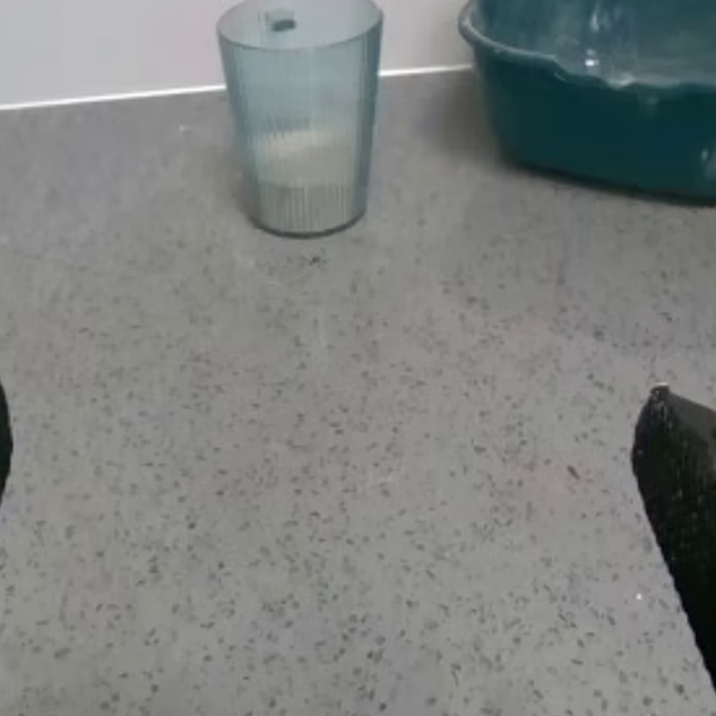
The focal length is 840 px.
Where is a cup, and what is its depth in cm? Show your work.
Pixel: (303, 108)
Opposite edges: (233, 113), (376, 113)
Apparent size = 376 - 233 = 143 px
Actual size ≈ 7.4 cm
Distance from the camera = focal length * actual size / apparent size = 840 * 7.4 / 143 = 43.5 cm
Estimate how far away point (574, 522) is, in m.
0.32
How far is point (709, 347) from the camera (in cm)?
38.5
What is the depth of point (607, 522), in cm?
32.1
